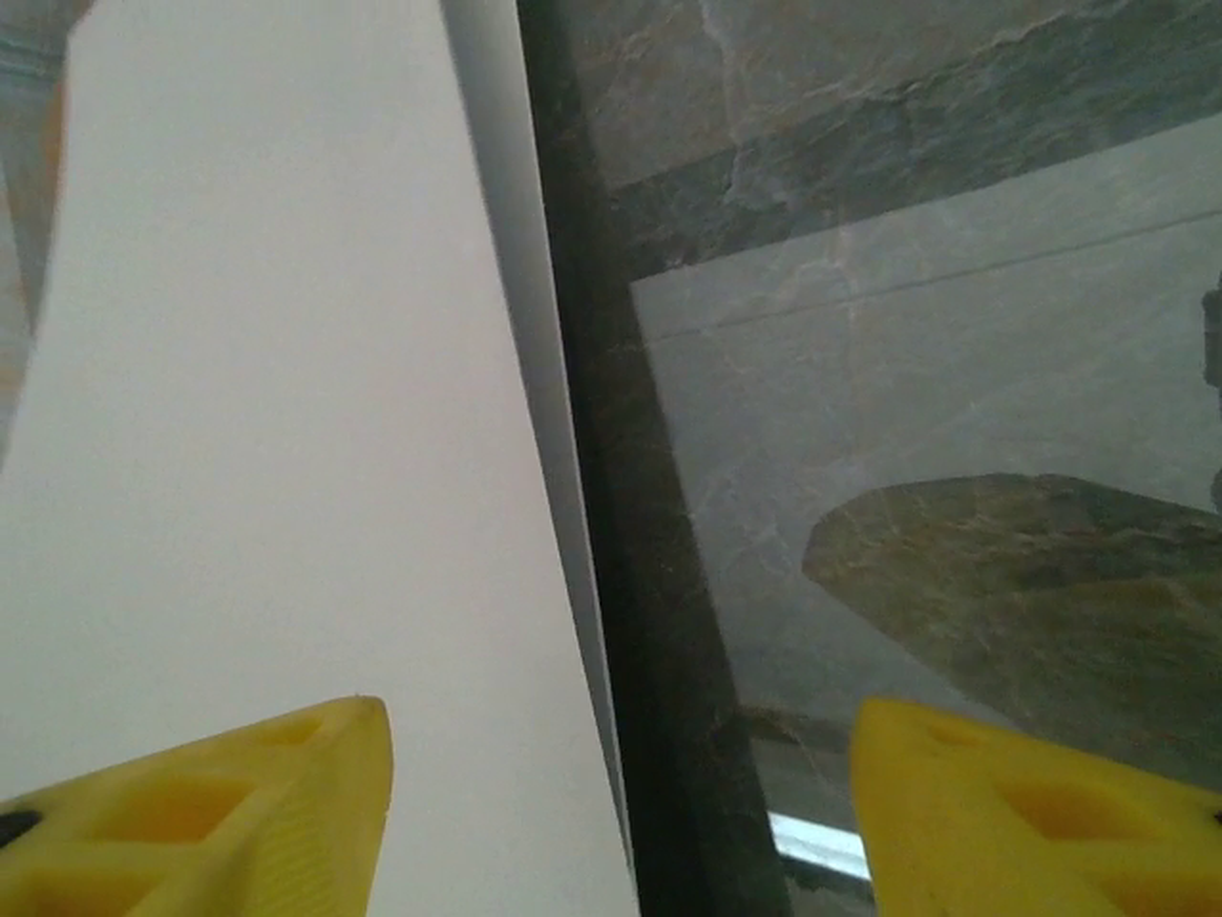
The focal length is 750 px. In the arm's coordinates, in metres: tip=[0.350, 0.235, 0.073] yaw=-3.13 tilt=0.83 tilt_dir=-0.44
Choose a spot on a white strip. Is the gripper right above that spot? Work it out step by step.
White strip: pixel (808, 841)
Where the gripper would land: (834, 624)
Gap right in the picture ≈ -0.005 m
Gap up in the picture ≈ -0.044 m
Picture right, in the arm's axes = (cos(yaw), sin(yaw)) = (cos(-3.13), sin(-3.13)) = (-1.000, -0.012)
Picture up, in the arm's axes = (-sin(yaw), cos(yaw)) = (0.012, -1.000)
Move = gap right · picture right + gap up · picture up = -0.005 · (-1.000, -0.012) + (-0.044) · (0.012, -1.000) = (0.004, 0.044) m
New position = tip + move = (0.350, 0.235) + (0.004, 0.044) = (0.354, 0.279) m
Distance to move = √(0.004² + 0.044²) = 0.044 m
Lined up (within 0.02 m)? 0.044 ≥ 0.02, so no
